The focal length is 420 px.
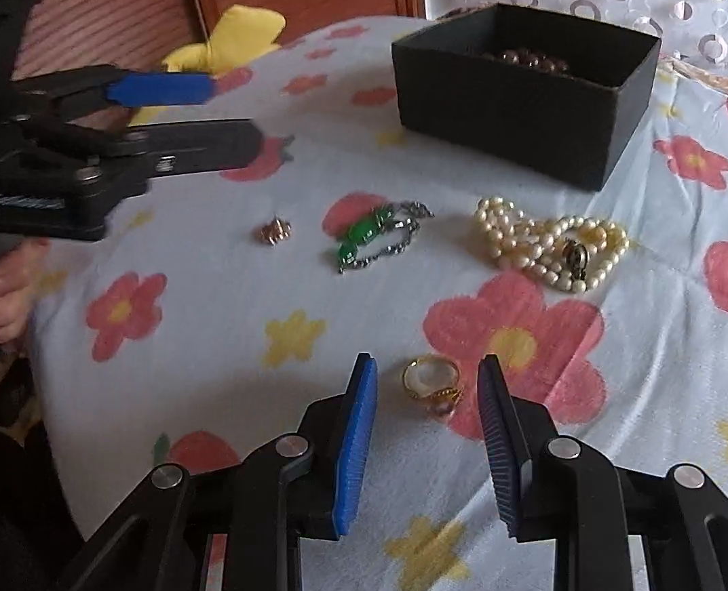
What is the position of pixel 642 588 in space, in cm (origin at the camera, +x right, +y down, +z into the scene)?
(7.4, 8.8, 7.8)

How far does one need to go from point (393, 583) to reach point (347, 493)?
5.1 cm

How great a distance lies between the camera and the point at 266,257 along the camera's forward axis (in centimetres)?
19.2

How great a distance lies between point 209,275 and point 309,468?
136 mm

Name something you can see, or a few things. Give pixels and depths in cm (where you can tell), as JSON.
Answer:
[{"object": "small gold earring", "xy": [276, 233], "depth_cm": 19.7}, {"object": "pearl necklace", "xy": [547, 240]}, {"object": "green bracelet", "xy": [372, 235]}, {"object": "gold ring", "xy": [434, 381]}, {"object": "black box", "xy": [518, 104], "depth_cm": 17.4}]

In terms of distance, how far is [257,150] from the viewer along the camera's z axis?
145 mm

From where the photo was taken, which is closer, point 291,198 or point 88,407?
point 88,407

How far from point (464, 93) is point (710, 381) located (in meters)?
0.17

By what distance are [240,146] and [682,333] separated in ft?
0.59

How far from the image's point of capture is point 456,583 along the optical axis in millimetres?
95

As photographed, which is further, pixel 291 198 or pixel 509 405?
pixel 291 198

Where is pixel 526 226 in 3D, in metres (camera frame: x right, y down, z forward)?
(0.067, -0.028, 0.161)

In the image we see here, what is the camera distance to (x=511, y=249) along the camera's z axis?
157 millimetres

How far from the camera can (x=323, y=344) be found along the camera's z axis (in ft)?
0.51

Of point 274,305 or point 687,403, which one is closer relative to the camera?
point 687,403

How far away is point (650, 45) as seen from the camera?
18.4 centimetres

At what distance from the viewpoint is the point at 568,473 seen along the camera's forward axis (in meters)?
0.07

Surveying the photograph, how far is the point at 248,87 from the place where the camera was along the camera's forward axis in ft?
1.14
